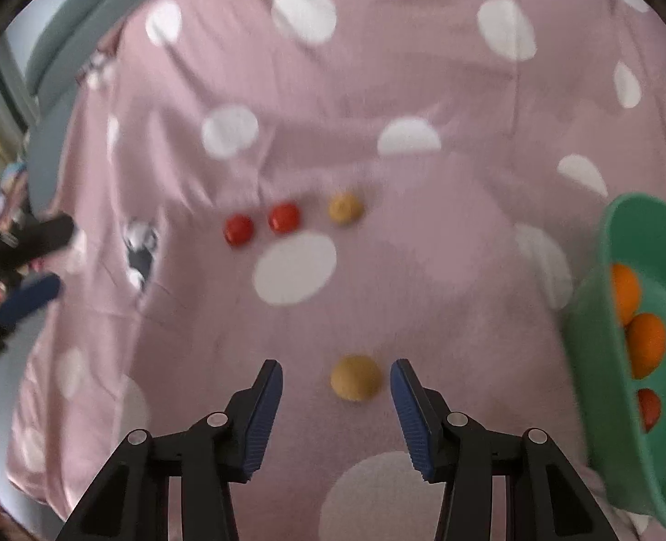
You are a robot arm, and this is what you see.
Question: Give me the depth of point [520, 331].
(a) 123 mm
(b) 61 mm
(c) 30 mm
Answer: (a) 123 mm

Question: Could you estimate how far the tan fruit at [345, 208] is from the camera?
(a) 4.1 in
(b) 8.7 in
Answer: (b) 8.7 in

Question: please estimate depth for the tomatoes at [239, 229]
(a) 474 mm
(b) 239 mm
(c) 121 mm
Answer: (b) 239 mm

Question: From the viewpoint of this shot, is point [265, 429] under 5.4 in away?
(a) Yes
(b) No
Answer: (a) Yes

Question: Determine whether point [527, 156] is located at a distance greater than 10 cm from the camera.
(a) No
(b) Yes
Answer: (b) Yes

